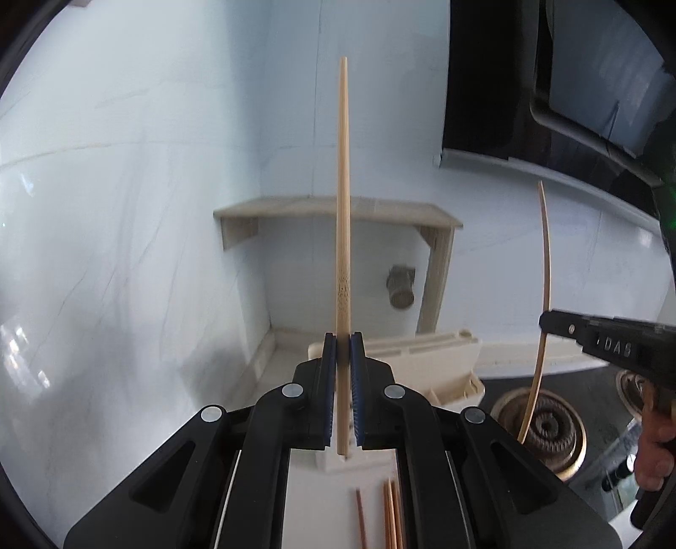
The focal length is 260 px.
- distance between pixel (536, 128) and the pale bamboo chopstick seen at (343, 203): 31 centimetres
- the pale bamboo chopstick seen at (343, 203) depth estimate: 12 centimetres
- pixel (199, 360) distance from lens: 27 centimetres
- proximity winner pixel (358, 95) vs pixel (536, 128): pixel (536, 128)
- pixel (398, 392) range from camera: 8 centimetres
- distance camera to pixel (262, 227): 42 centimetres
